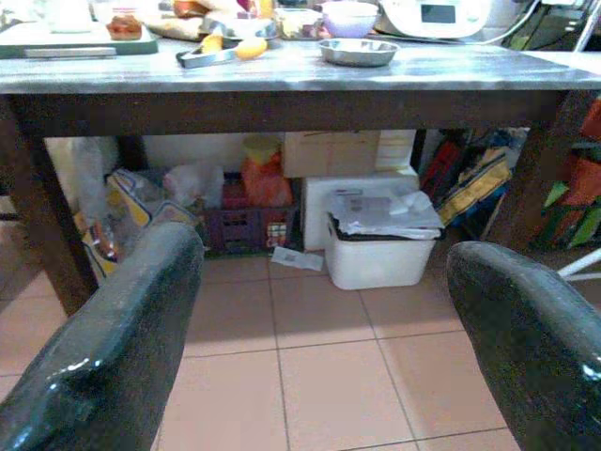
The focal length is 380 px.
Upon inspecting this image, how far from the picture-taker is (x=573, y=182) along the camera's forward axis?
121.0 cm

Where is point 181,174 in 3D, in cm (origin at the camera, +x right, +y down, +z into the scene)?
(-40.2, -15.6, 124.4)

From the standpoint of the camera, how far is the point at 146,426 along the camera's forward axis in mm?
70

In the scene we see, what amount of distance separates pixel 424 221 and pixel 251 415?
0.701 m

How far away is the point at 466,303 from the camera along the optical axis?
0.094 meters

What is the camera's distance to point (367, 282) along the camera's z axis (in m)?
1.243

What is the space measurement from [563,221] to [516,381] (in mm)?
1477

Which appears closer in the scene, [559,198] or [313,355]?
[313,355]

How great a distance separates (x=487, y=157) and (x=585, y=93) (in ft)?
1.271

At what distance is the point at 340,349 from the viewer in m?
1.058

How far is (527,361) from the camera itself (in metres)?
0.070

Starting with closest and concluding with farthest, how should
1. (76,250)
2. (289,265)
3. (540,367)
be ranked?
(540,367), (76,250), (289,265)

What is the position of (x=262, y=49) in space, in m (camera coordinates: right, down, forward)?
(-0.085, -0.340, 0.752)

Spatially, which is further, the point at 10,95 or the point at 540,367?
the point at 10,95

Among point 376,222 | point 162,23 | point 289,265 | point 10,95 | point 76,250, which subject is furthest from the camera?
point 289,265

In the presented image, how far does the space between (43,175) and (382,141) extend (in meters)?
0.942

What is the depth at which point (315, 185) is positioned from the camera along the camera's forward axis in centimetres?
124.4

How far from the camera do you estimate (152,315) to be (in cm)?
6.8

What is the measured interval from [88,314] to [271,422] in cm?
94.0

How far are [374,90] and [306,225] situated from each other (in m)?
0.725

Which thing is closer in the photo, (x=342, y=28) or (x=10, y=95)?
(x=10, y=95)

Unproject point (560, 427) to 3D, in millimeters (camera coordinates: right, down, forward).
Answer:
(42, 34, 63)

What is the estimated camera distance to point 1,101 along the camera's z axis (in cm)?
59.2
